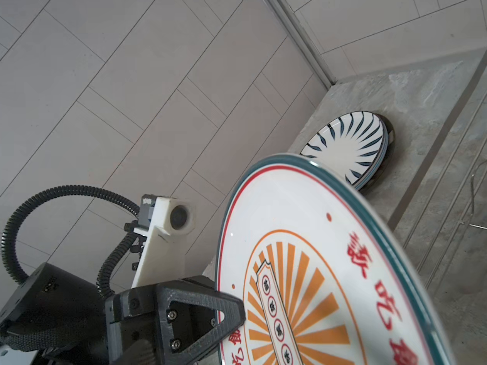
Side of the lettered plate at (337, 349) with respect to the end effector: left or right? It's right for the lettered plate at (337, 349).
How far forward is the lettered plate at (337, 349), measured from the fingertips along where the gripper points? Around 0.7 centimetres forward.
